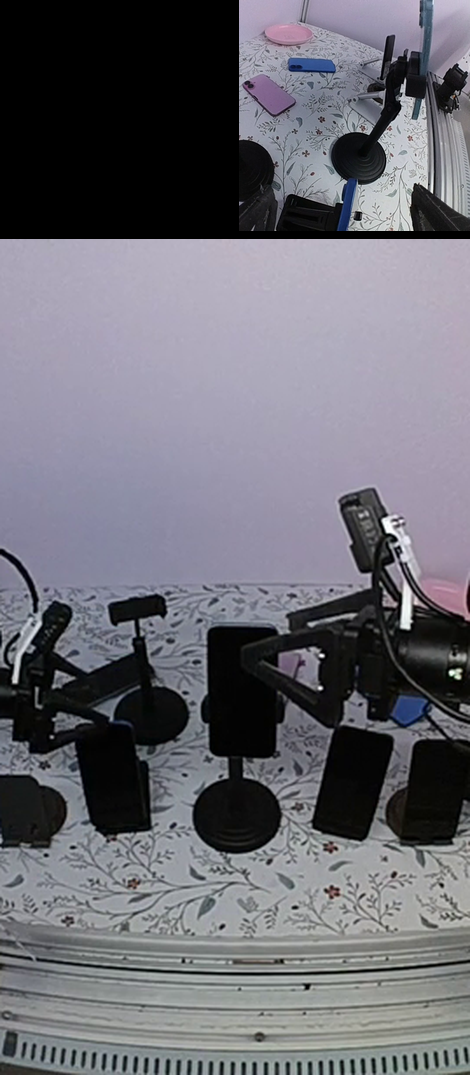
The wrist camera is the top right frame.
Operator: my fingertips and the low black phone stand at <308, 218>, less than 7cm apart? (Y/N)
Robot: N
Operator: How far should I advance the hand so its fingertips are level with the purple phone at <268, 94>?
Robot: 28.3cm
Operator: Side offset from my fingertips to the purple phone at <268, 94>?
Robot: Left by 17.7cm
